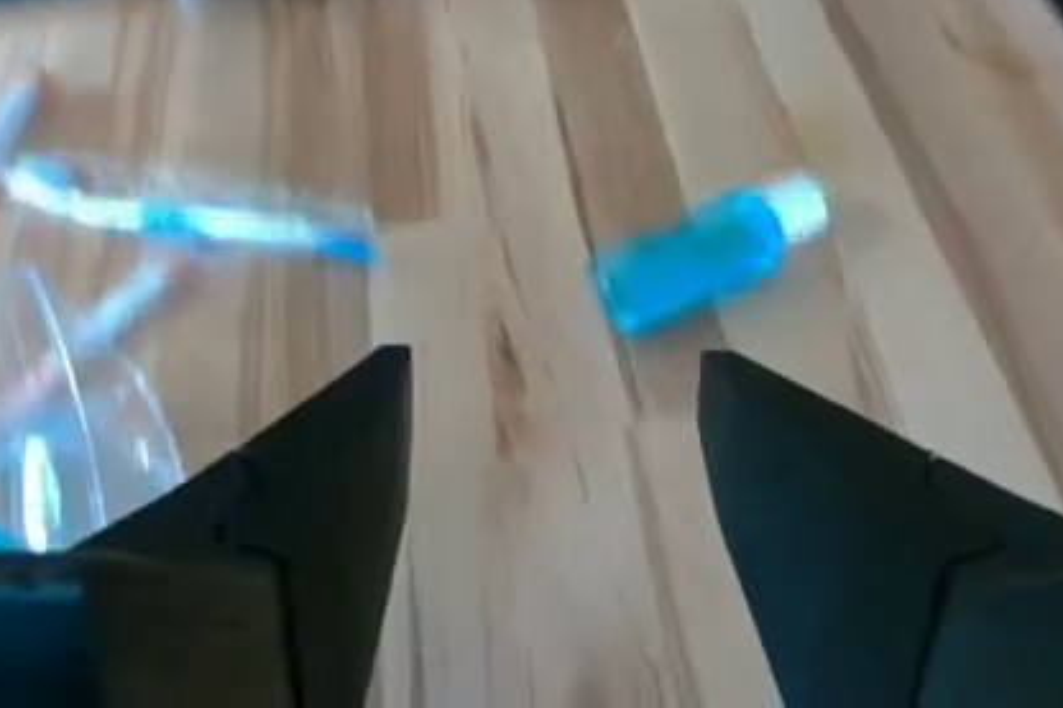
**The bottle width?**
3.3 centimeters or so.

**How long is it, the bottle?**
around 9.1 centimeters

